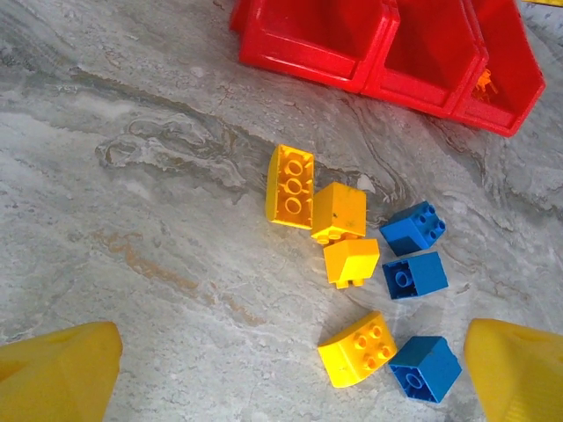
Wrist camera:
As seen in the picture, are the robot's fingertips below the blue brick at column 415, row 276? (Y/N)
Y
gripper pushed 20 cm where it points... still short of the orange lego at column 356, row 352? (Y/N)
N
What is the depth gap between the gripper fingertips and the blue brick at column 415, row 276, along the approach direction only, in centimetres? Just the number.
16.3
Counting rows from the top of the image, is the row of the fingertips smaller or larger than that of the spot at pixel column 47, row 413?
smaller
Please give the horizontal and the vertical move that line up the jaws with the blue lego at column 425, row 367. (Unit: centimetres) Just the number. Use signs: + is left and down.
-10.2, 14.4
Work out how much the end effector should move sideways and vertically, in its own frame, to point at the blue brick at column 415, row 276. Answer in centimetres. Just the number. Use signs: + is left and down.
-10.3, 9.7
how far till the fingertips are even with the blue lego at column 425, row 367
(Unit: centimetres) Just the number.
11.4
